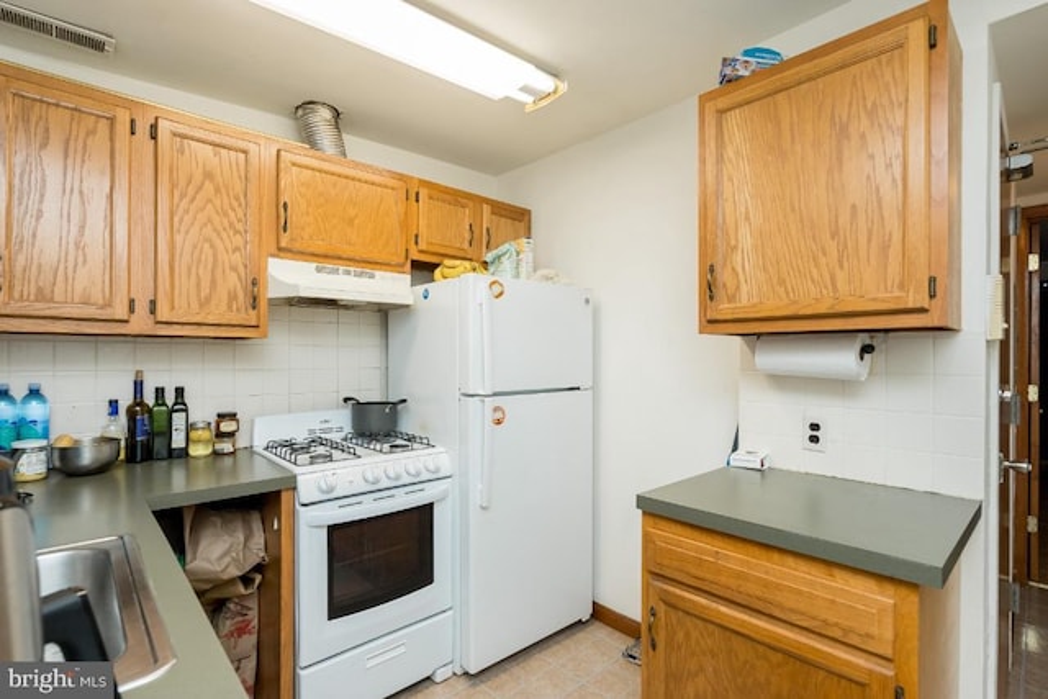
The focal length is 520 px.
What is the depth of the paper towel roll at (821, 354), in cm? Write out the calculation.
Edge pixels: (752, 352), (874, 352)
Real size: about 38.1 cm
Size in the image = 874 - 752 = 122 px
Distance from the camera = focal length * real size / size in the image = 520 * 38.1 / 122 = 162.4 cm
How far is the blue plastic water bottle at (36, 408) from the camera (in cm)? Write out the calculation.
Edge pixels: (34, 383), (34, 439)
Real size: about 20.2 cm
Size in the image = 439 - 383 = 56 px
Distance from the camera = focal length * real size / size in the image = 520 * 20.2 / 56 = 187.6 cm
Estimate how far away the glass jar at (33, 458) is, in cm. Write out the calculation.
Edge pixels: (30, 439), (30, 482)
Real size: about 14.5 cm
Size in the image = 482 - 439 = 43 px
Distance from the camera = focal length * real size / size in the image = 520 * 14.5 / 43 = 175.3 cm
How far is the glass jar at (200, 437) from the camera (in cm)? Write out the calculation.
Edge pixels: (200, 420), (200, 457)
Real size: about 15.2 cm
Size in the image = 457 - 420 = 37 px
Distance from the camera = focal length * real size / size in the image = 520 * 15.2 / 37 = 213.6 cm
